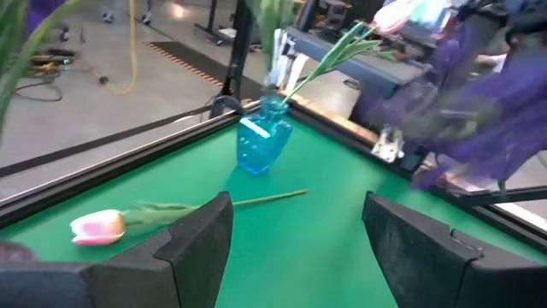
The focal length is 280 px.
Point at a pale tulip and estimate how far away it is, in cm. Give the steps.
Pixel: (99, 227)
Edge pixels: (94, 212), (101, 244)
Apparent span = √((101 - 94)² + (244 - 212)²) = 33 px
Real span ≈ 3.5 cm
Distance = focal length · real span / apparent span = 280 · 3.5 / 33 = 29.7 cm
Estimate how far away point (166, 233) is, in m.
0.07
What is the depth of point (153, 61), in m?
2.88
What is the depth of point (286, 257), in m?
0.36
